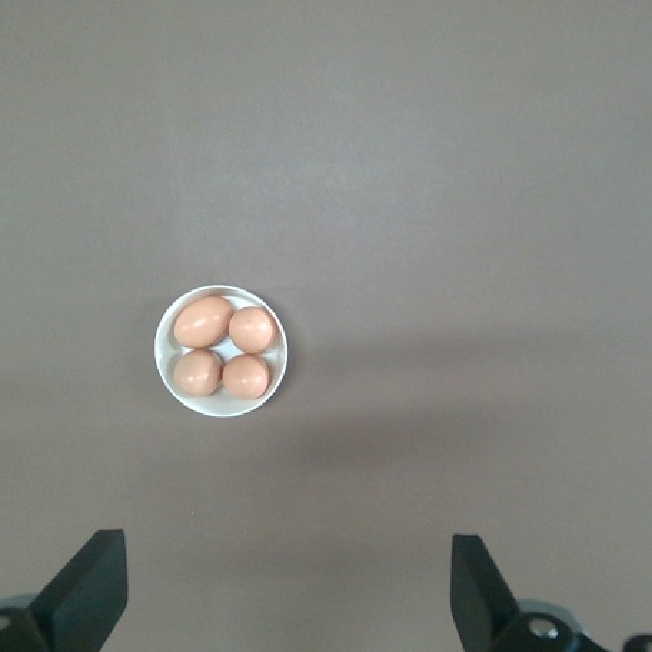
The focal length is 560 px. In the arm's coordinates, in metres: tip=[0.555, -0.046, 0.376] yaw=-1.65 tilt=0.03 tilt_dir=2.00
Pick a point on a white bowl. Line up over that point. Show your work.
White bowl: pixel (220, 403)
Going straight down, the gripper lands at: (327, 356)
Gap right in the picture ≈ -0.097 m
Gap up in the picture ≈ -0.038 m
Picture right, in the arm's axes = (cos(yaw), sin(yaw)) = (cos(-1.65), sin(-1.65)) = (-0.079, -0.997)
Picture up, in the arm's axes = (-sin(yaw), cos(yaw)) = (0.997, -0.079)
Move = gap right × picture right + gap up × picture up = -0.097 × (-0.079, -0.997) + (-0.038) × (0.997, -0.079) = (-0.030, 0.100) m
Target = tip + move = (0.555, -0.046) + (-0.030, 0.100) = (0.525, 0.054) m
Distance to move = √((-0.030)² + 0.100²) = 0.104 m
Lined up already (within 0.02 m)? 0.104 ≥ 0.02, so no
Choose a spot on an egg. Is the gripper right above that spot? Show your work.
Egg: pixel (202, 325)
Going straight down, the gripper lands at: (327, 356)
Gap right in the picture ≈ -0.110 m
Gap up in the picture ≈ 0.035 m
Picture right, in the arm's axes = (cos(yaw), sin(yaw)) = (cos(-1.65), sin(-1.65)) = (-0.079, -0.997)
Picture up, in the arm's axes = (-sin(yaw), cos(yaw)) = (0.997, -0.079)
Move = gap right × picture right + gap up × picture up = -0.110 × (-0.079, -0.997) + 0.035 × (0.997, -0.079) = (0.044, 0.107) m
Target = tip + move = (0.555, -0.046) + (0.044, 0.107) = (0.599, 0.061) m
Distance to move = √(0.044² + 0.107²) = 0.116 m
Lined up (within 0.02 m)? 0.116 ≥ 0.02, so no
